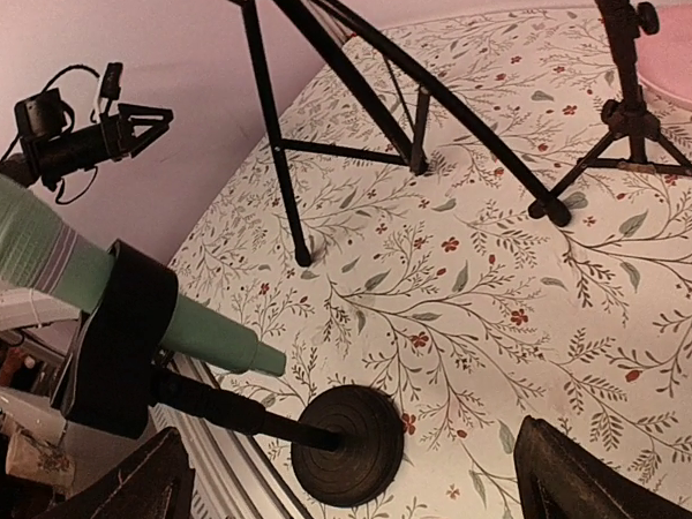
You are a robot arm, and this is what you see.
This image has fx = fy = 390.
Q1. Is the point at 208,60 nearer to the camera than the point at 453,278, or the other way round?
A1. The point at 453,278.

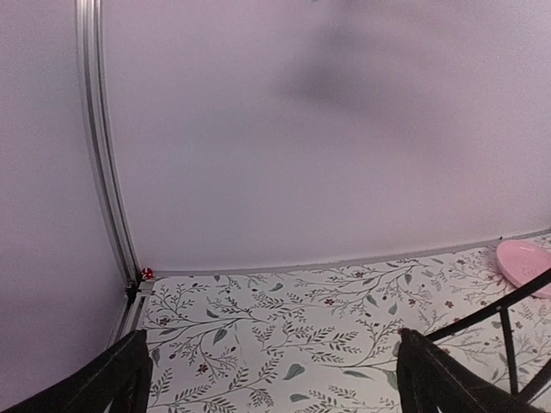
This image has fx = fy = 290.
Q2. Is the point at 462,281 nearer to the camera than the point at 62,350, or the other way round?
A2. The point at 62,350.

